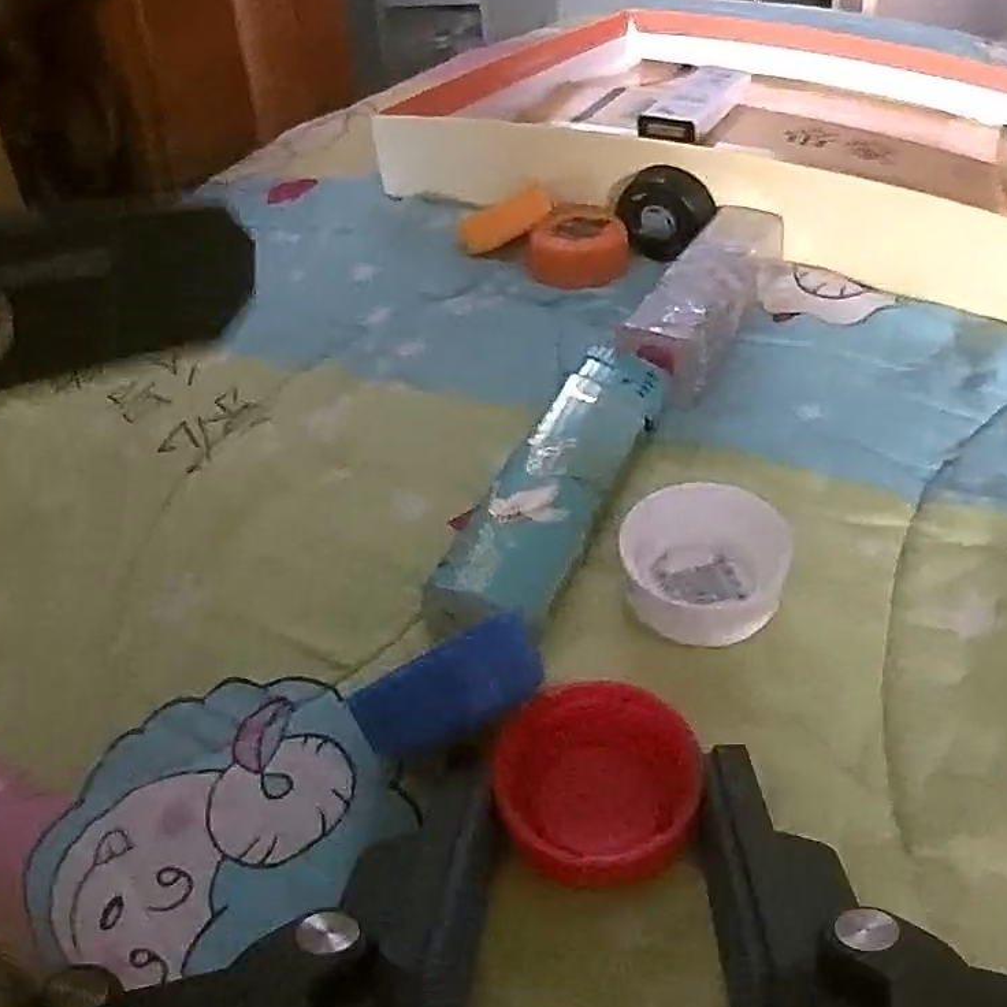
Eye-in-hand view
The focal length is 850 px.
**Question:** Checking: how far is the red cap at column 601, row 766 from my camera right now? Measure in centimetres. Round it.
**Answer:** Around 12cm.

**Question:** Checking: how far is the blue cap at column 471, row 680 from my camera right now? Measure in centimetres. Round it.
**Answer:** Around 12cm.

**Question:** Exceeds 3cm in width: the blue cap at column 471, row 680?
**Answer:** No

